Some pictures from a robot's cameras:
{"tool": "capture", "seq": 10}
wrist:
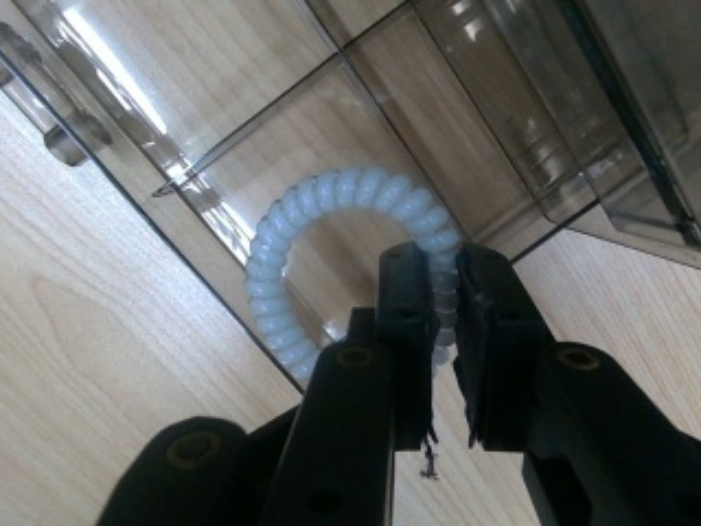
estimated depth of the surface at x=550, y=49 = 95 mm
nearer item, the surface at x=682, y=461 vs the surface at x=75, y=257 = the surface at x=682, y=461
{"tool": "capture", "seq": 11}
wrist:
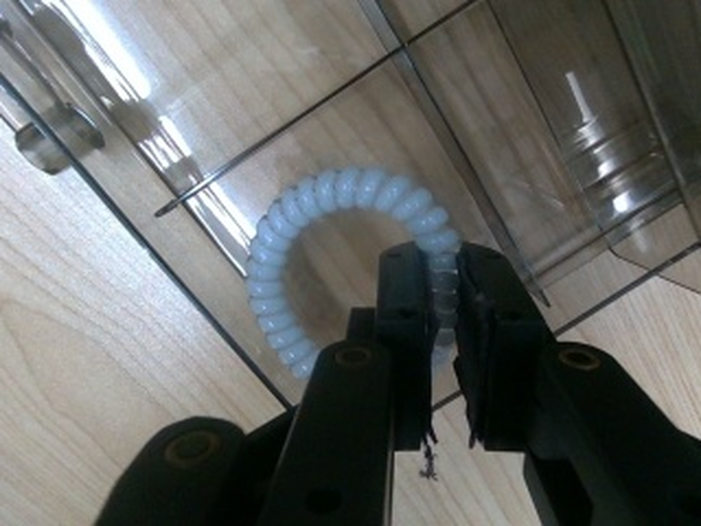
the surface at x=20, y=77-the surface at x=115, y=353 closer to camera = the surface at x=20, y=77
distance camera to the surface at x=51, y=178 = 120 mm
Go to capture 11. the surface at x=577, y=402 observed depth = 59 mm
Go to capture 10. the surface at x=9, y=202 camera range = 150 mm
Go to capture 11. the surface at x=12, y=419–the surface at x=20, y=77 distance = 95 mm
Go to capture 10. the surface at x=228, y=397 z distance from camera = 170 mm
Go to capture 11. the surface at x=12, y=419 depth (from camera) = 138 mm
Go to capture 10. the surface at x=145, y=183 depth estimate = 151 mm
